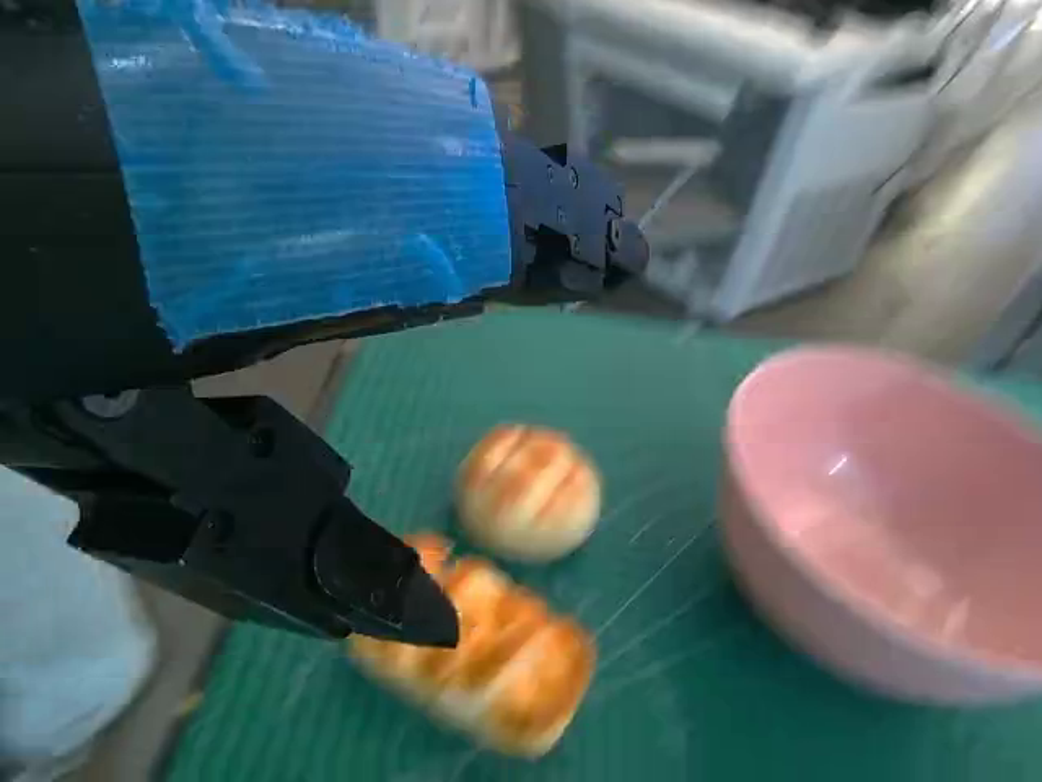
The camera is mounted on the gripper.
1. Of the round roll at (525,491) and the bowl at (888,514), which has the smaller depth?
The round roll
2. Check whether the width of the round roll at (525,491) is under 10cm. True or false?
True
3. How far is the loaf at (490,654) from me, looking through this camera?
25.3cm
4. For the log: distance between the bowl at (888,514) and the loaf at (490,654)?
27.4cm
